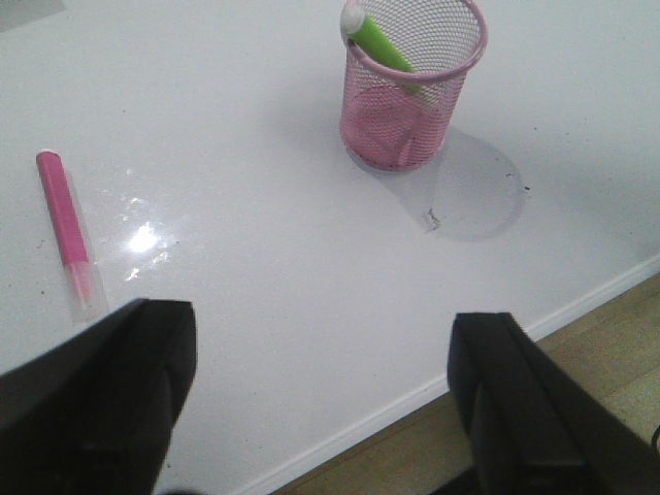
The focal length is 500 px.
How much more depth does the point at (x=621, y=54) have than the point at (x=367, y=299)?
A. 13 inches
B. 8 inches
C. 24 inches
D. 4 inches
D
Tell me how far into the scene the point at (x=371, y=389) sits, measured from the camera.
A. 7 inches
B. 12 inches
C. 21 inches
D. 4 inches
B
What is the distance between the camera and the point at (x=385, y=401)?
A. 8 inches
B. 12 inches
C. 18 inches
B
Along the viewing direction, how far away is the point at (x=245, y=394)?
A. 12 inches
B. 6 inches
A
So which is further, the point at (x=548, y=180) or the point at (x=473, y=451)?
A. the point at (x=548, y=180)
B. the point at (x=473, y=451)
A
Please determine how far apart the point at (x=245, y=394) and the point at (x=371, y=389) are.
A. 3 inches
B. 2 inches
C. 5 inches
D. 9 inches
A
